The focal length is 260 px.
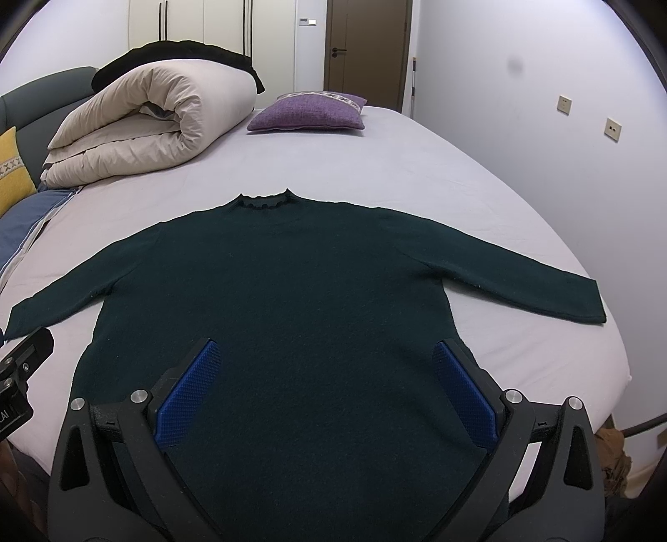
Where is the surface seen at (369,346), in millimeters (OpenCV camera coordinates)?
(58, 98, 326)

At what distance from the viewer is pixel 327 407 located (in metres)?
0.270

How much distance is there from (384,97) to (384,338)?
2.871 meters

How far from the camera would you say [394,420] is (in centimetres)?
25.5

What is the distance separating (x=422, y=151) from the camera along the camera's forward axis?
0.908 m

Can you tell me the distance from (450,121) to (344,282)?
2.084 metres

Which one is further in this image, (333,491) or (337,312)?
(337,312)

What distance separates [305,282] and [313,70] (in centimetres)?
264.0

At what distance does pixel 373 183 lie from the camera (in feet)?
2.233

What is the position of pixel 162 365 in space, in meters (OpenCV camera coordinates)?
(-0.217, 0.124, 0.277)

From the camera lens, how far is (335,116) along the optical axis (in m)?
0.933

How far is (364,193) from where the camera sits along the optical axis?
2.096ft

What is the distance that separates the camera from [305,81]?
6.922ft

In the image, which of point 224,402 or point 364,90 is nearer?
point 224,402

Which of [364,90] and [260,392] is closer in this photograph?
[260,392]

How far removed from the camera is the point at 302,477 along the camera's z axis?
209 millimetres

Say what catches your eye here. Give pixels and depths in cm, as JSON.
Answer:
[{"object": "purple cushion", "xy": [309, 113], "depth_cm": 91.9}, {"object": "dark green long-sleeved sweater", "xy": [300, 292], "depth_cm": 39.2}, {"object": "rolled beige duvet", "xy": [154, 121], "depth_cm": 67.5}]

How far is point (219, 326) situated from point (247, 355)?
0.062 meters
